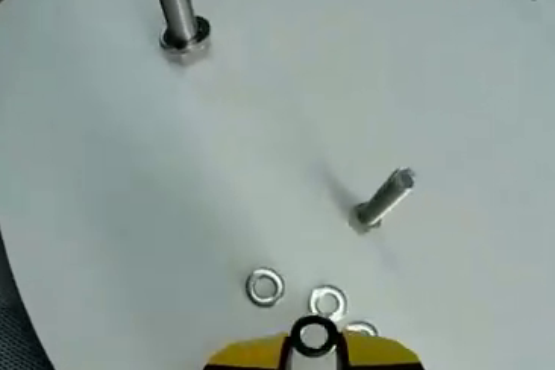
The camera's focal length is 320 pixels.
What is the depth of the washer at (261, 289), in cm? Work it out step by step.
Physical span: about 2.0 cm
Opposite edges: (250, 301), (278, 273)
Span in the image = sqrt((278 - 250)^2 + (301 - 273)^2) = 40 px
Depth = focal length * physical span / span in the image = 320 * 2.0 / 40 = 16.0 cm
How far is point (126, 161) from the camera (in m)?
0.171
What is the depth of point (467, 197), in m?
0.176
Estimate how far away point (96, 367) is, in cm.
13.2
